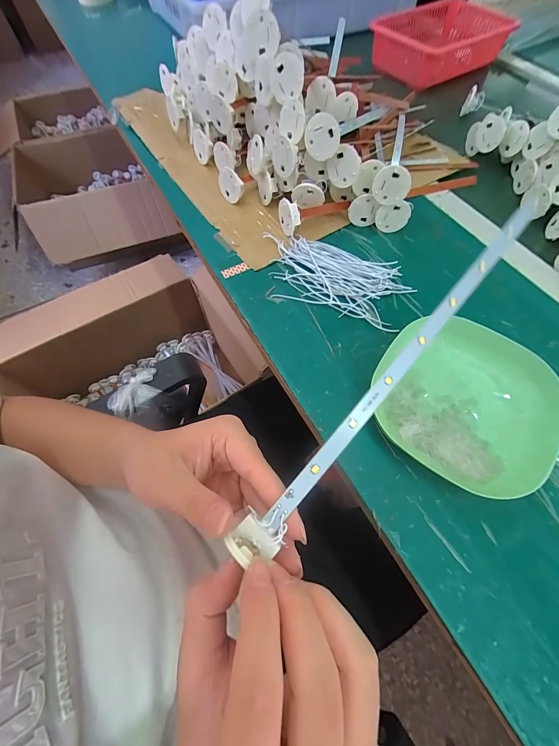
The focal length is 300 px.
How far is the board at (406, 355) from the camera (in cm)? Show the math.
Edges: (534, 200), (266, 530)
True size ≈ 25.6 cm
Size in pixels = √((534 - 266)² + (530 - 200)²) = 425 px
Depth = focal length × true size / size in pixels = 300 × 25.6 / 425 = 18.1 cm
